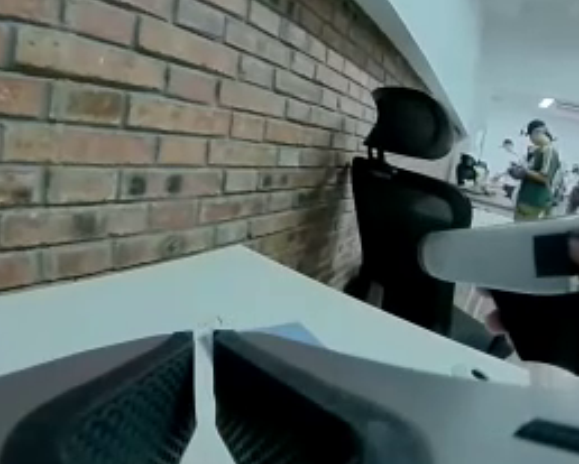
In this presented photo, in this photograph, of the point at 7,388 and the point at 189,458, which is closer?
the point at 7,388

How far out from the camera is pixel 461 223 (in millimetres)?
816

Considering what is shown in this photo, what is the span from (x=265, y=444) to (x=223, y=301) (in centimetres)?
45.2

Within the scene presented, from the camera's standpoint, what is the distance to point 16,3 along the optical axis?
0.805 ft

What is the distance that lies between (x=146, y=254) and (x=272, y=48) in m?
0.506

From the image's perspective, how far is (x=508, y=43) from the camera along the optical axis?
3.286 meters

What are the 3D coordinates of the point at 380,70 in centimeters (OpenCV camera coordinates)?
(38.6, -62.6, 127.4)

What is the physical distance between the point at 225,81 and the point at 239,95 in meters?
0.048

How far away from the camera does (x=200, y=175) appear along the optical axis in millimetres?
608

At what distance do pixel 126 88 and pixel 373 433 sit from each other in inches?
19.57

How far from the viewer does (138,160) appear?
0.477m

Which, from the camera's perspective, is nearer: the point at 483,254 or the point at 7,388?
the point at 7,388

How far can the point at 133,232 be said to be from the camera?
518 millimetres

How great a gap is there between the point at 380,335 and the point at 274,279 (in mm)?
213

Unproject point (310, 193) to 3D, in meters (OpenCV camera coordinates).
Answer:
(0.066, -0.113, 1.032)

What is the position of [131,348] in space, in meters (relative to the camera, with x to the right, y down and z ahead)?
(-0.046, 0.037, 0.096)

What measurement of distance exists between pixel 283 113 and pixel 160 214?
1.314 ft

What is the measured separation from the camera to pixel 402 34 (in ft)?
3.486

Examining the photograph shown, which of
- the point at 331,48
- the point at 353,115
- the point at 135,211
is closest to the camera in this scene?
the point at 135,211

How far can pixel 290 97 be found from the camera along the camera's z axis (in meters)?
0.784

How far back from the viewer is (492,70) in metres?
3.628

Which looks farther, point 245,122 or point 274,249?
point 274,249

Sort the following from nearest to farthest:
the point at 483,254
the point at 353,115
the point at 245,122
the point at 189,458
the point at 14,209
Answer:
1. the point at 483,254
2. the point at 189,458
3. the point at 14,209
4. the point at 245,122
5. the point at 353,115
